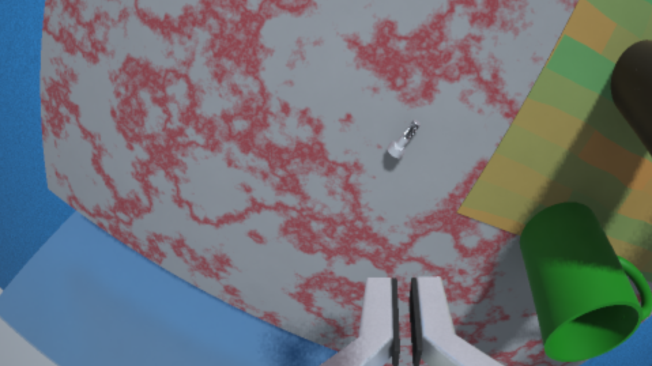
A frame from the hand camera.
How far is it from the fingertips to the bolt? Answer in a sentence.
Distance from the claw tips to the bolt is estimated at 11.6 centimeters.
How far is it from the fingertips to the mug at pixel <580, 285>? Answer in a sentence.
Distance from the claw tips to the mug at pixel <580, 285> is estimated at 12.6 centimeters.
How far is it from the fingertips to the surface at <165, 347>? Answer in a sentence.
Distance from the claw tips to the surface at <165, 347> is estimated at 41.0 centimeters.
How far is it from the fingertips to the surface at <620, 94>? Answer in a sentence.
Distance from the claw tips to the surface at <620, 94> is estimated at 17.3 centimeters.
